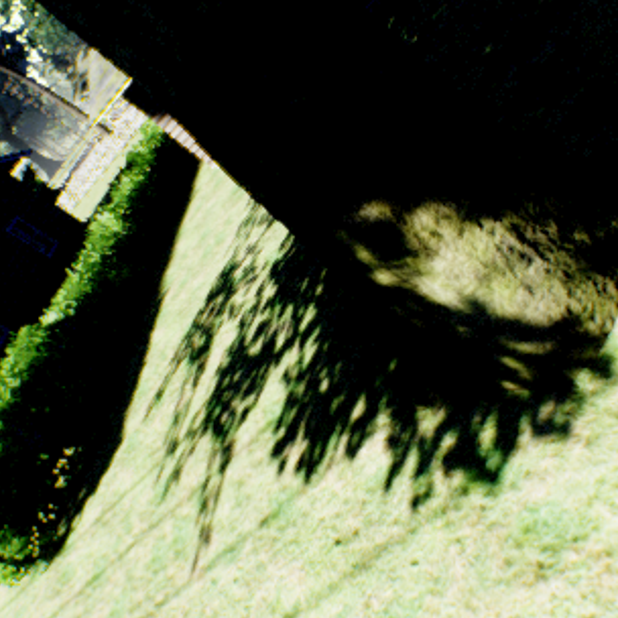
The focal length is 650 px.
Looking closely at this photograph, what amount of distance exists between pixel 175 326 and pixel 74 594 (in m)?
5.47

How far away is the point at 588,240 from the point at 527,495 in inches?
79.3

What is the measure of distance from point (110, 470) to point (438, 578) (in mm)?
8463

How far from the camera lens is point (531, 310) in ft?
15.9

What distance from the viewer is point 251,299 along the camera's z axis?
11585 mm

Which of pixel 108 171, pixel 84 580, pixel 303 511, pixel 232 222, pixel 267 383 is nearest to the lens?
pixel 303 511

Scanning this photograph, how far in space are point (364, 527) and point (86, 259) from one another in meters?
13.0

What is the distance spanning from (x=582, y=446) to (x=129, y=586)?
6.80 metres

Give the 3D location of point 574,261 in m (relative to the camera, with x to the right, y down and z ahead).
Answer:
(2.07, -0.38, 4.94)

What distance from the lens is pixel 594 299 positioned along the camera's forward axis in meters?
5.02

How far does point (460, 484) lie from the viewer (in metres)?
5.50

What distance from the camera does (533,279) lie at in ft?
15.8

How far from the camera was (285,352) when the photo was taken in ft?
30.8

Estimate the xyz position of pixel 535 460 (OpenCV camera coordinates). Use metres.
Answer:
(1.76, 1.16, 5.03)

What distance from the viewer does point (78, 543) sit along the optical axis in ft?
37.7

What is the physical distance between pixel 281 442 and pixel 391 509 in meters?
2.40

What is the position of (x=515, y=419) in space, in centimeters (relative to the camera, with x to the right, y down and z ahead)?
(172, 91, 539)

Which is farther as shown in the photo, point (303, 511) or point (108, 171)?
point (108, 171)

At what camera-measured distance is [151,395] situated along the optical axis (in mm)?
12841

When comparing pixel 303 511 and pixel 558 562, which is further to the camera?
pixel 303 511

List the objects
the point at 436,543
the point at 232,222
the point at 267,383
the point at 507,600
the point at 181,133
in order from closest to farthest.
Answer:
the point at 507,600
the point at 436,543
the point at 267,383
the point at 232,222
the point at 181,133

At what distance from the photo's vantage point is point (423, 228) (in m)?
4.50

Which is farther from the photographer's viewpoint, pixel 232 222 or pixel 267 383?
pixel 232 222
